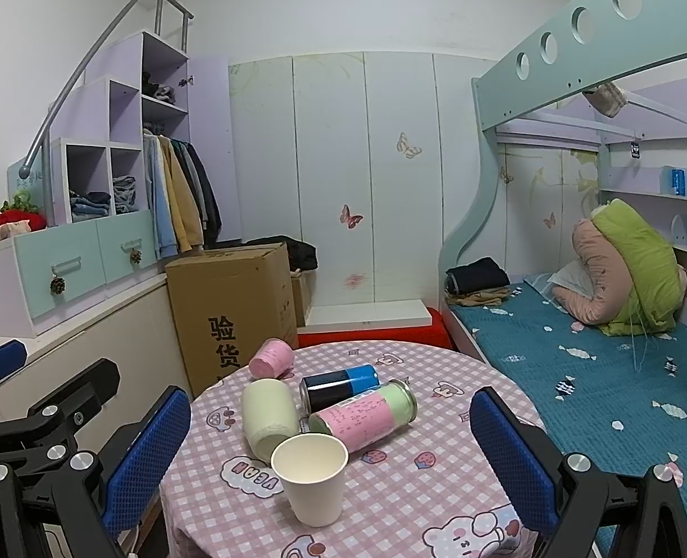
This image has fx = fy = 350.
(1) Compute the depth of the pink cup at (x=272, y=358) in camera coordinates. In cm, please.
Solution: Approximately 60.1 cm
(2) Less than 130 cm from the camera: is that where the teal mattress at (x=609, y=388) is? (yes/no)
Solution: Yes
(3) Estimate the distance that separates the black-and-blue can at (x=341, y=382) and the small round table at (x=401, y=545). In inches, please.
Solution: Approximately 10.0 in
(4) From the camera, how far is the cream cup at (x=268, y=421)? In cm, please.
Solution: Approximately 38.9 cm
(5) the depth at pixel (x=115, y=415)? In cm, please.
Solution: Approximately 85.9 cm
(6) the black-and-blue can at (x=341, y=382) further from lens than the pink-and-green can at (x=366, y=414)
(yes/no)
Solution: Yes
